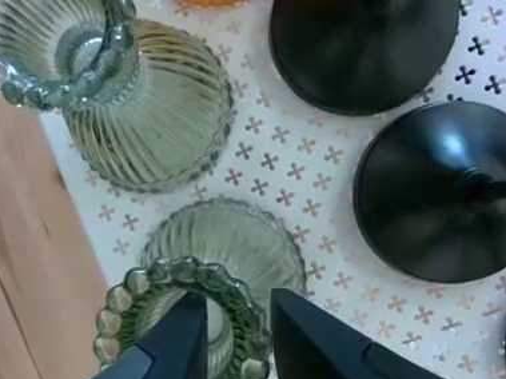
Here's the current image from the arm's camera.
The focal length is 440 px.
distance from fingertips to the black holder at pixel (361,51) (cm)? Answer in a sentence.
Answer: The gap is 10.8 centimeters.
